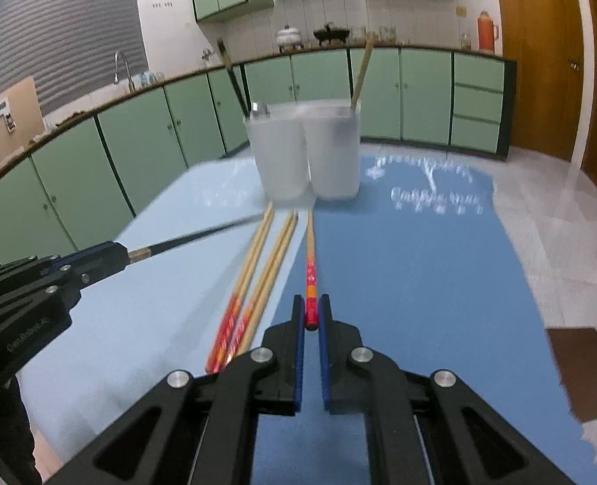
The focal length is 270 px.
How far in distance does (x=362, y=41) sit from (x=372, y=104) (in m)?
0.519

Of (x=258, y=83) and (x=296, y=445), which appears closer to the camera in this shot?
(x=296, y=445)

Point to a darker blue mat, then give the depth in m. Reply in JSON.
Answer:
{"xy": [419, 280], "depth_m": 0.232}

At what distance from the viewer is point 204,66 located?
211.4 centimetres

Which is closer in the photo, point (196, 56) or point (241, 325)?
point (241, 325)

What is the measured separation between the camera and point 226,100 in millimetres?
1874

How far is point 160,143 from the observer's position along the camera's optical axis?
1.429 metres

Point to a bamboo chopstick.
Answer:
(310, 254)

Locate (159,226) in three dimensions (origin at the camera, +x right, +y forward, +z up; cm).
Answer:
(-22.0, 38.3, 2.4)

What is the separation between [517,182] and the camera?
1.262 m

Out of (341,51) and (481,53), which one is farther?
(341,51)

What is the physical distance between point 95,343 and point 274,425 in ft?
0.719

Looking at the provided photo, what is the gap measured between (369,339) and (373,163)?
0.328 metres

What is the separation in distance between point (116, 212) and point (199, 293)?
1.423 metres

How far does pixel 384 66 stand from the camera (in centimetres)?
148.5

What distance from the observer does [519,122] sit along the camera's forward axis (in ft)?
5.174

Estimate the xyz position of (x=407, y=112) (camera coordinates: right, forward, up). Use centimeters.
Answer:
(77.4, 163.5, 92.9)

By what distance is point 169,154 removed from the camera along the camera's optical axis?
4.968 feet

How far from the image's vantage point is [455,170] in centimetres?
38.8
